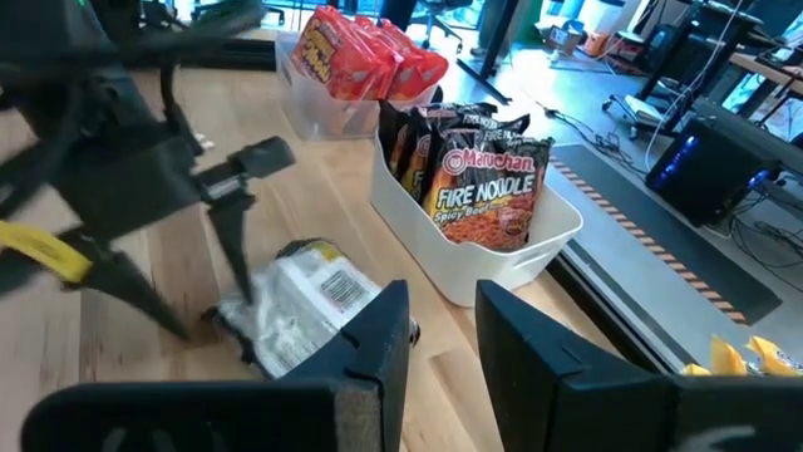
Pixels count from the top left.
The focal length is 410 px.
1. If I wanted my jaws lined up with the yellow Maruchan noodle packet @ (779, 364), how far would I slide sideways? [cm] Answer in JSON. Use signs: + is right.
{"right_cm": 22.9}
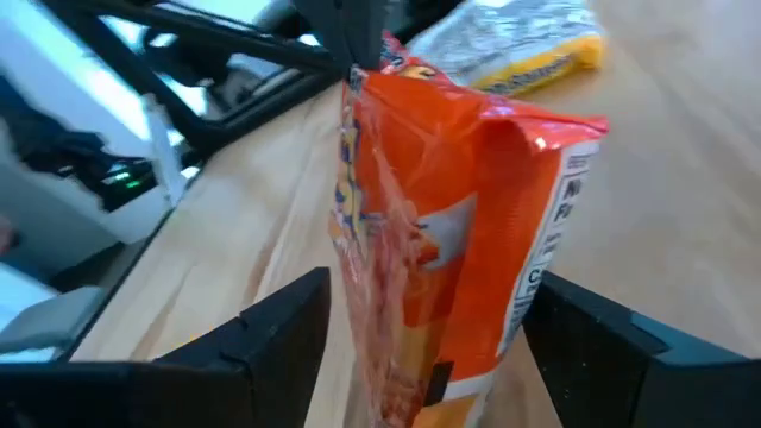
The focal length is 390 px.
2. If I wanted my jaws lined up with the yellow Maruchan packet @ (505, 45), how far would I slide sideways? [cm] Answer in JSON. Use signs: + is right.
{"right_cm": 5.9}
